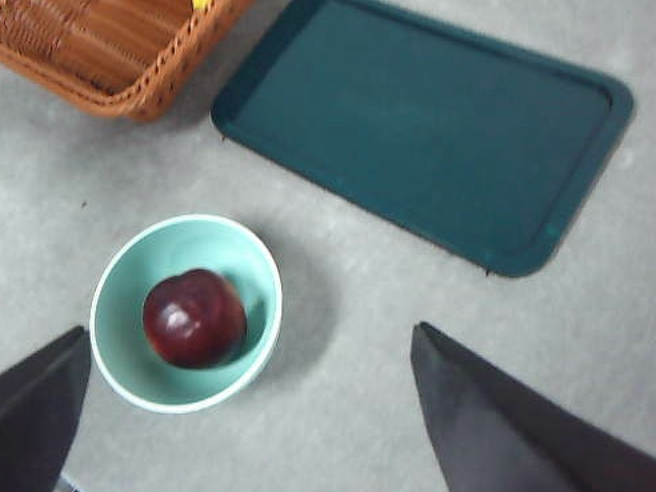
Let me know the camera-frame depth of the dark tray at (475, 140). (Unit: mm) 415
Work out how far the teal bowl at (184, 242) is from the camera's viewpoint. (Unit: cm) 39.9
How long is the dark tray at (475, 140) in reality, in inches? 10.5
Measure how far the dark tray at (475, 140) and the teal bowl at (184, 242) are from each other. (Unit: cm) 21.1
